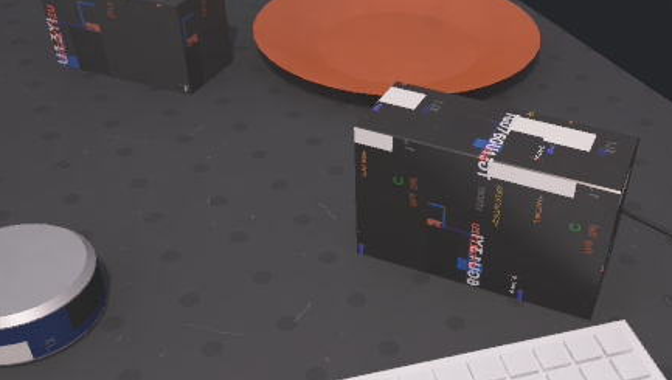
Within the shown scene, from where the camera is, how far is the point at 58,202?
0.556 metres

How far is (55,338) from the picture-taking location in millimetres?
435

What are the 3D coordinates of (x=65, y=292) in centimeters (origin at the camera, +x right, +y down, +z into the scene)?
(-14.0, 5.5, 43.3)

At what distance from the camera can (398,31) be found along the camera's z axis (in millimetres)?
761

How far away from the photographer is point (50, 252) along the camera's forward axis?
0.459 m

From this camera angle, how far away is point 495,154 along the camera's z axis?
16.51 inches

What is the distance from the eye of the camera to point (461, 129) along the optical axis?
17.36 inches

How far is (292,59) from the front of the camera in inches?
27.17

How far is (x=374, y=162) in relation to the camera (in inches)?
17.86

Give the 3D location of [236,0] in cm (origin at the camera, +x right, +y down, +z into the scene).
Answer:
(-9.8, -19.3, 83.2)

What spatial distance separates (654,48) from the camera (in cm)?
100.7
